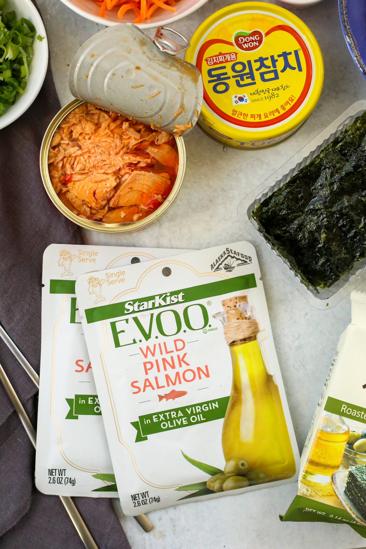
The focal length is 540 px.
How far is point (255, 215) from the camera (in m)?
0.317
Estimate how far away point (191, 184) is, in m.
0.352
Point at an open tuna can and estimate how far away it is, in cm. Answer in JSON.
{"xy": [122, 131], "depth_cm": 32.1}
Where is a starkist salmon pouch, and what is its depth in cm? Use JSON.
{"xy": [188, 378], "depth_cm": 34.8}
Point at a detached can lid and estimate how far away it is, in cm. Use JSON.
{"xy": [139, 78], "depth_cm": 28.8}
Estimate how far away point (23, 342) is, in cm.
34.9
